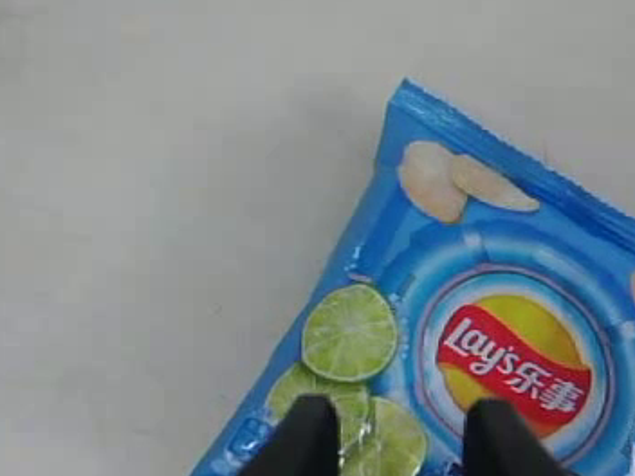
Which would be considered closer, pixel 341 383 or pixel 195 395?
pixel 341 383

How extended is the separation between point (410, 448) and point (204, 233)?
3.58 inches

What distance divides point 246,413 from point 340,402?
0.02m

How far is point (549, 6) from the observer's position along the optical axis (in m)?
0.29

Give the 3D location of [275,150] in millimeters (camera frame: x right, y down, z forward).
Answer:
(-13, -27, 275)

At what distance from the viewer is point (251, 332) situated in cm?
26.4

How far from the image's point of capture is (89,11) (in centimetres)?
27.8

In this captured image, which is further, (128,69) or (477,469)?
(128,69)

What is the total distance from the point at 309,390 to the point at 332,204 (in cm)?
6.9

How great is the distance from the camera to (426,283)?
9.37 inches

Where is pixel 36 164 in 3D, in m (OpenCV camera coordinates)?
(-0.082, -0.021, 0.268)

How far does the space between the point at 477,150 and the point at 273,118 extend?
6.4 cm

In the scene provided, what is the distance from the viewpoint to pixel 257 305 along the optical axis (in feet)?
0.87

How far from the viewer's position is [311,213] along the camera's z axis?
27.2 centimetres

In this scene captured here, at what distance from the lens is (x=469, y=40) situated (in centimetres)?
28.6

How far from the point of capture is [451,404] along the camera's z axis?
8.99 inches

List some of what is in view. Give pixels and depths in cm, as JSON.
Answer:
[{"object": "snack packet", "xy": [534, 318], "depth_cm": 24.0}]

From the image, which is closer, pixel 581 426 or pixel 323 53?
pixel 581 426
